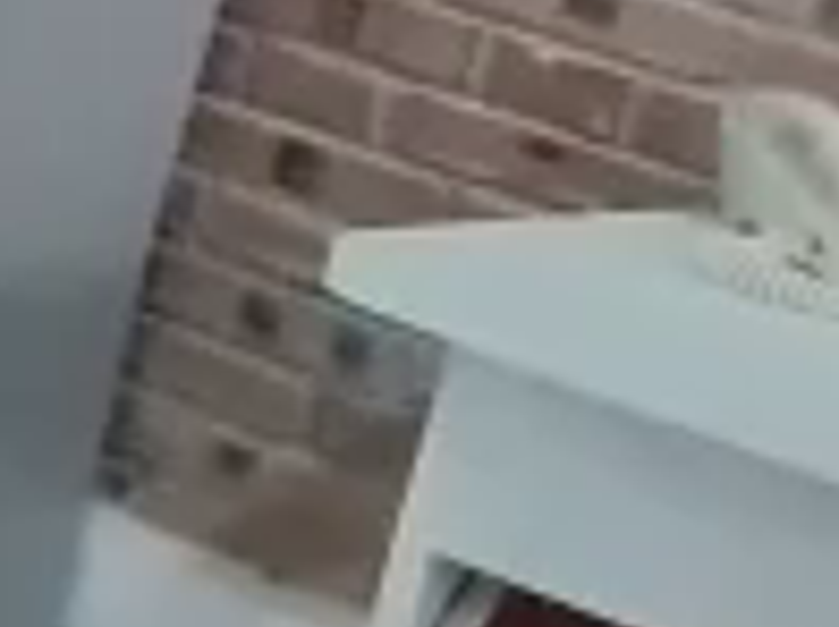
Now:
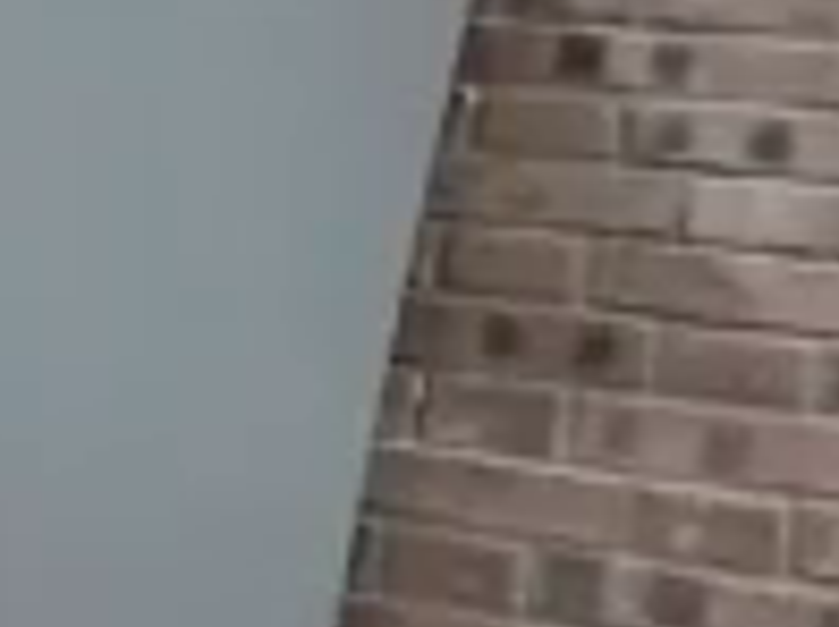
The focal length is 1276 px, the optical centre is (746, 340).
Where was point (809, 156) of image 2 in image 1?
out of view
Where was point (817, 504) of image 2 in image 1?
out of view
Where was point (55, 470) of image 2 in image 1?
out of view
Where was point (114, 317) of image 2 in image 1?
out of view
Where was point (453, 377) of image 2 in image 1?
out of view
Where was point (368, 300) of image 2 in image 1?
out of view
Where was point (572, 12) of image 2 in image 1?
out of view
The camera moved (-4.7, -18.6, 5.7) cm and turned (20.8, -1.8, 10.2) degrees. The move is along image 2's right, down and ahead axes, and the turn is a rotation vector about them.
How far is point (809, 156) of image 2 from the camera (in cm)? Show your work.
Match in image 1: out of view, so can't triangulate
Estimated depth ≈ 94.4 cm
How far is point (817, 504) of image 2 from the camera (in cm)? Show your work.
Match in image 1: out of view, so can't triangulate
Estimated depth ≈ 88.6 cm
